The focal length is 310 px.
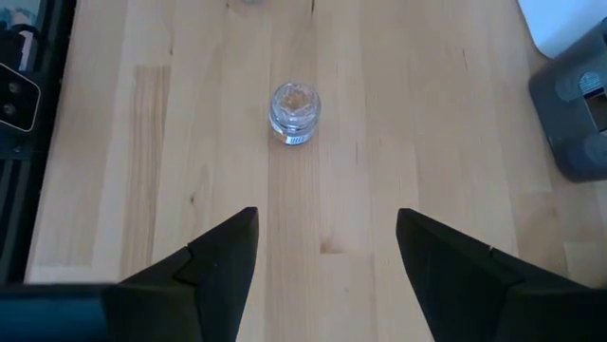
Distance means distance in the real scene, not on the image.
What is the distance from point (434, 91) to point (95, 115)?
0.327m

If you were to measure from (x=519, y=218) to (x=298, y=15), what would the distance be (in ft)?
0.978

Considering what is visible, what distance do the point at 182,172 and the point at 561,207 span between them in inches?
14.33

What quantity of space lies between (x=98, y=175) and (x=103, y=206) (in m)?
0.028

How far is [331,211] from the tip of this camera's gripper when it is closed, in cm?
17.0

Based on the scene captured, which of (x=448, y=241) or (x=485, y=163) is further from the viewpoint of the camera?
(x=485, y=163)

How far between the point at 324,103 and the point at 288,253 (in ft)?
0.475

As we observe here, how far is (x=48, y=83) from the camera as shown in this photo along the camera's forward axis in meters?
0.273

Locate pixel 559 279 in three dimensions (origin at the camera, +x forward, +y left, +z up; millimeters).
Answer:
(62, -52, -22)

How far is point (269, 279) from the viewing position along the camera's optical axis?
10.20 inches

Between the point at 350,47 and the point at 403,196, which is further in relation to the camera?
the point at 350,47

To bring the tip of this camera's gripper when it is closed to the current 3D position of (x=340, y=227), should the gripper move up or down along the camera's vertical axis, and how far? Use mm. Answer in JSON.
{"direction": "down", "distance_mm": 33}

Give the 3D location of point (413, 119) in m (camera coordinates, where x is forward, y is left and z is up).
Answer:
(0.306, -0.111, 0.050)

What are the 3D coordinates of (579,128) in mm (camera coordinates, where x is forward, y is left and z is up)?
(285, -259, 38)

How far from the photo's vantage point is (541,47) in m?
0.336

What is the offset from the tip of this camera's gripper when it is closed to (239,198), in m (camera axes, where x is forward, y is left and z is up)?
(0.162, 0.065, -0.007)

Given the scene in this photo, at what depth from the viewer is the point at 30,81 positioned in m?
0.265

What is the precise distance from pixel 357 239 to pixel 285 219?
66 mm

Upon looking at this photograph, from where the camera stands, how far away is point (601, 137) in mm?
267

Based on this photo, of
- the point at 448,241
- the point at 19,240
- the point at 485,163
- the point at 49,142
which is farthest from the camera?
the point at 485,163

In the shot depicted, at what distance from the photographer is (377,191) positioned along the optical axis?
11.24 inches

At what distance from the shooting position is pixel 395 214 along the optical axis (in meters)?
0.282

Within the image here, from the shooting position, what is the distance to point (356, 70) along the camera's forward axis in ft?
1.021

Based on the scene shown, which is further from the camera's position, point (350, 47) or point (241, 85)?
point (350, 47)

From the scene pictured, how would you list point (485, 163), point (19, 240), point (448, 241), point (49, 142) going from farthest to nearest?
point (485, 163) > point (49, 142) > point (19, 240) > point (448, 241)

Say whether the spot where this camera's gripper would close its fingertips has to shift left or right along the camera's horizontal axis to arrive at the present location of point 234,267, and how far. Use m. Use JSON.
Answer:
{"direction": "left", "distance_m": 0.028}

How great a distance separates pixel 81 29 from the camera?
293 millimetres
